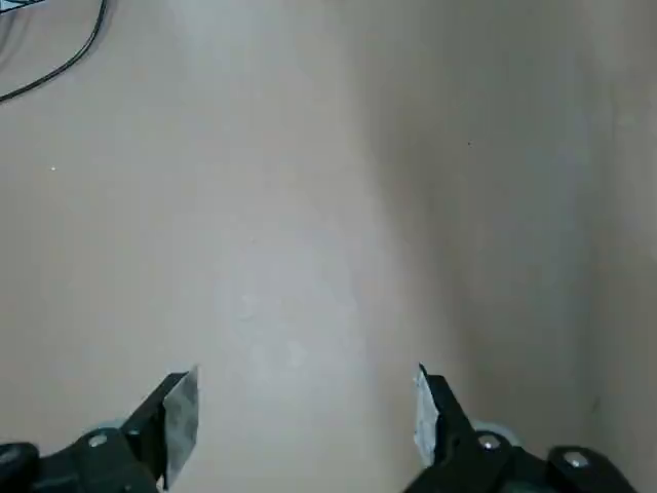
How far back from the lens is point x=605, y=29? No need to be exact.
about 47 centimetres
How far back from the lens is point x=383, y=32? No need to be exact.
about 49 centimetres
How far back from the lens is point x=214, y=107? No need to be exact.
about 51 centimetres
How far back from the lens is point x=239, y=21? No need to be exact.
about 50 centimetres
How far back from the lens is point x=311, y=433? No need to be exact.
about 57 centimetres
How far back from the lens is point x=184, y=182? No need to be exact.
about 53 centimetres
